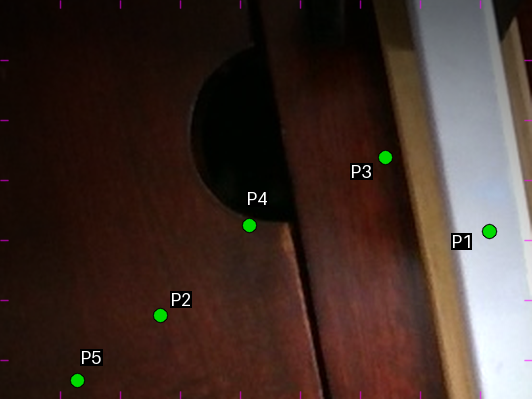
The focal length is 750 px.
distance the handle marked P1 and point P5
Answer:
Looks like 104 millimeters.
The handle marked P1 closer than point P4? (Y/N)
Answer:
Y
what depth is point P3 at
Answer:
The depth is 164 millimeters.
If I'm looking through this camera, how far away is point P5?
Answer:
Point P5 sits about 178 millimeters away.
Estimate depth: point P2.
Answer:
Somewhere near 175 millimeters.
